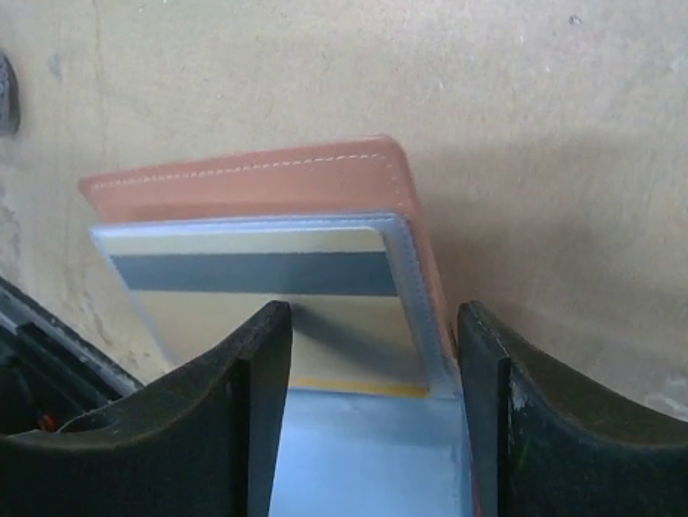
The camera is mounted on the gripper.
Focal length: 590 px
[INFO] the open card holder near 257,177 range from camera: 14.4cm
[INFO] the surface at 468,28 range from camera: 16.7cm
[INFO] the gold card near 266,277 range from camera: 14.7cm
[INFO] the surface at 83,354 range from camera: 42.1cm
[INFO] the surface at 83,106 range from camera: 32.7cm
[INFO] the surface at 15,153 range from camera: 40.5cm
